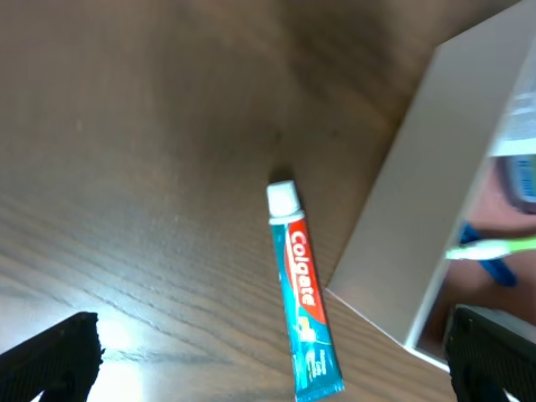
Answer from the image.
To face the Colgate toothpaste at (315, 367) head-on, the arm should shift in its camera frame down.
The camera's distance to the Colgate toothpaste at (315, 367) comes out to 9 inches.
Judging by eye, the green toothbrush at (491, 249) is 10 inches from the camera.
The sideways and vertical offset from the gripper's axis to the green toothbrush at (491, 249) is 6 inches to the right and 3 inches down.
